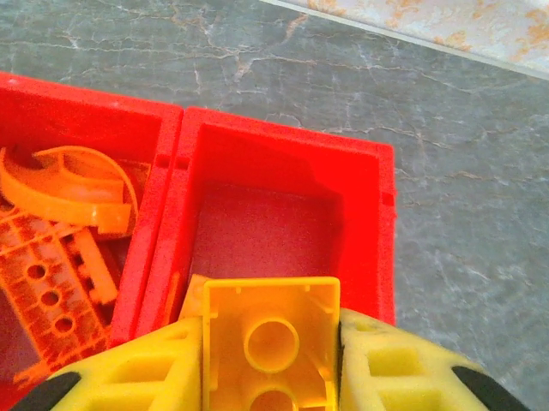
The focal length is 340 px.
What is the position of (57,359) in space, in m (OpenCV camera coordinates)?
(-0.113, 0.081, 0.177)

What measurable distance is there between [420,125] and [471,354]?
7.49 inches

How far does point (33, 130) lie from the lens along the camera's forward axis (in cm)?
19.9

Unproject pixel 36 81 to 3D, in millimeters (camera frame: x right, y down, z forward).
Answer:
(-120, -64, 172)

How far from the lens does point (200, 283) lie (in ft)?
0.616

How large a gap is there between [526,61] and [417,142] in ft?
0.599

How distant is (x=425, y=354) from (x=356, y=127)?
24.6cm

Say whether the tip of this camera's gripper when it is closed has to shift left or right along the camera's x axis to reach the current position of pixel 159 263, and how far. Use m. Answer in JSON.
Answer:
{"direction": "left", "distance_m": 0.051}

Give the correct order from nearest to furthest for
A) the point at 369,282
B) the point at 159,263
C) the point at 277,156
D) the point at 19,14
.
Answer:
the point at 159,263 → the point at 369,282 → the point at 277,156 → the point at 19,14

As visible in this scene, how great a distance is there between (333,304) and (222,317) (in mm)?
27

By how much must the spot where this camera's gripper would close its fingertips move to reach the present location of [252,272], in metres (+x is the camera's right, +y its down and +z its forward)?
(-0.013, 0.011, 0.141)

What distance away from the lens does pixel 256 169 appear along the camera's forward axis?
0.222m

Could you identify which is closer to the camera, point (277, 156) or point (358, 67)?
point (277, 156)

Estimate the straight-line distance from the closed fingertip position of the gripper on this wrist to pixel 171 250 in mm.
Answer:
78

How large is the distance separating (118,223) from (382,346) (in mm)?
163

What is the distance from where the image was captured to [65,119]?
188 millimetres

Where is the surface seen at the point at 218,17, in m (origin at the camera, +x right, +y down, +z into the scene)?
(-0.047, -0.172, 0.306)

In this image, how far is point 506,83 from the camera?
0.337 metres

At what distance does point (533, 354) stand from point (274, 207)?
0.222 metres

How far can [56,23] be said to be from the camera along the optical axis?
277 millimetres

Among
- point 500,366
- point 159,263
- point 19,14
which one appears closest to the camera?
point 159,263

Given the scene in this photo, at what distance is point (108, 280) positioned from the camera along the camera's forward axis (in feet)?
0.616

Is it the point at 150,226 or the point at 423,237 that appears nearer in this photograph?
the point at 150,226

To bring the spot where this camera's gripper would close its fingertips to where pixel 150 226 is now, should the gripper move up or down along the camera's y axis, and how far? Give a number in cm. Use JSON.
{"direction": "up", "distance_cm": 2.5}

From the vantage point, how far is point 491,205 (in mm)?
287

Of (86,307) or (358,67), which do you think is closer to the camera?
(86,307)

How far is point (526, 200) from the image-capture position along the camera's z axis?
0.964 feet
